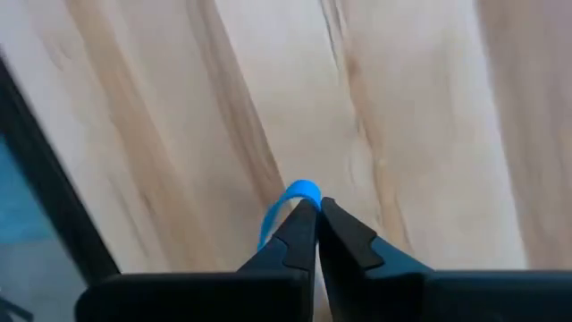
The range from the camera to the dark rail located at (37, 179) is 13.6 centimeters.
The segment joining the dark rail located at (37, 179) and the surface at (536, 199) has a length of 22.0 centimeters.
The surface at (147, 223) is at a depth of 13.7 centimeters.
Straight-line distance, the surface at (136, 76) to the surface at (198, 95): 2.8 centimeters.
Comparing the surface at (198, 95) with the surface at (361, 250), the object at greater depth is the surface at (198, 95).
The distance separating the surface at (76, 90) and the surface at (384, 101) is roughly 12.9 centimeters.
